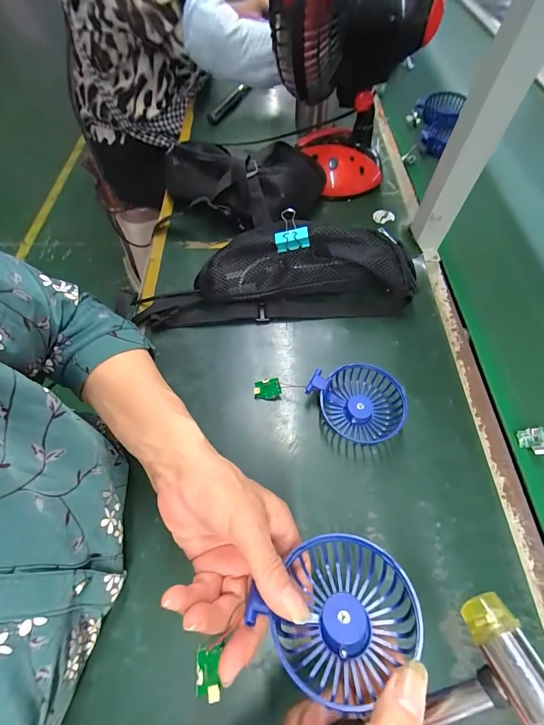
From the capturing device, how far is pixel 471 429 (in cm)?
36.1

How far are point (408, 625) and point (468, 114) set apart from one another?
0.466 metres

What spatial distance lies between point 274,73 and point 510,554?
2.798 ft

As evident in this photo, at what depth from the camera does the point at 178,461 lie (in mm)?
236

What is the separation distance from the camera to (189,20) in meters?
0.610

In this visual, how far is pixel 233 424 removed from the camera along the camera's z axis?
0.375 m

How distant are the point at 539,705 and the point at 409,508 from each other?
180mm

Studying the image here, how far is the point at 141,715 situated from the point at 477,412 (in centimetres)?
42.2

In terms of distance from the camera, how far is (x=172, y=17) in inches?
22.48

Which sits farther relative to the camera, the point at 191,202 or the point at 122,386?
the point at 191,202

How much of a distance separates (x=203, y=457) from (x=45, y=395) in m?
0.124

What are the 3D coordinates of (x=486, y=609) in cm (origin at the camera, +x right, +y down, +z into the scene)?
(11.0, 12.7, 16.7)

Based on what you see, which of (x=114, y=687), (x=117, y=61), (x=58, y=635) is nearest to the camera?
(x=58, y=635)

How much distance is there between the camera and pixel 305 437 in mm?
367

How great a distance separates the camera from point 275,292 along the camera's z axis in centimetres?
43.4

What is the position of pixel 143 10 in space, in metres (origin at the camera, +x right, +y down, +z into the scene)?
(-0.228, -0.626, 0.578)

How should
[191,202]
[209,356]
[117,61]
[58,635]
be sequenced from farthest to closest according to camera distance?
[117,61] > [191,202] > [209,356] > [58,635]

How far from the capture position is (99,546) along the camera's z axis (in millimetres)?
260

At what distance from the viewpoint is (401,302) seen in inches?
16.95

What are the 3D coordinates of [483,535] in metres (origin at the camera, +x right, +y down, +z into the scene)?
(0.200, 0.163, 0.306)

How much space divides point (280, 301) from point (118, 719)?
1.408ft

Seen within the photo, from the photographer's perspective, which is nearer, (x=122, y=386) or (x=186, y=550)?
(x=186, y=550)

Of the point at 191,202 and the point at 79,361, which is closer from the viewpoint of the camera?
the point at 79,361
